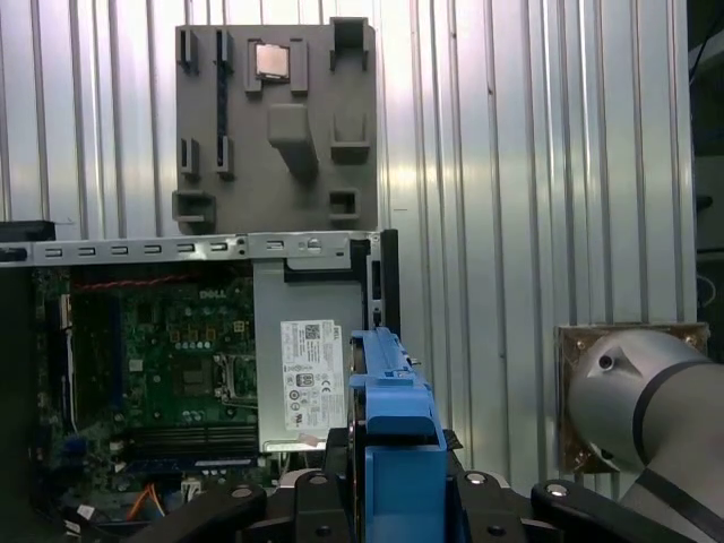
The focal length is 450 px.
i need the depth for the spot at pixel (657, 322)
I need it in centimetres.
Maybe 48.8 centimetres.
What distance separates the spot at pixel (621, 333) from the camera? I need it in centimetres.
Roughly 46.6 centimetres from the viewpoint.
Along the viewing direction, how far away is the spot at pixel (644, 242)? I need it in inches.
The depth is 19.2 inches.
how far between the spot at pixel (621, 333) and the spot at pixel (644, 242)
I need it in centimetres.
Somewhere around 10.6 centimetres.
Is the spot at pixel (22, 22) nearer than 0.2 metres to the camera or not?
no
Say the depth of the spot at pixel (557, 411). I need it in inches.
Roughly 19.1 inches from the viewpoint.
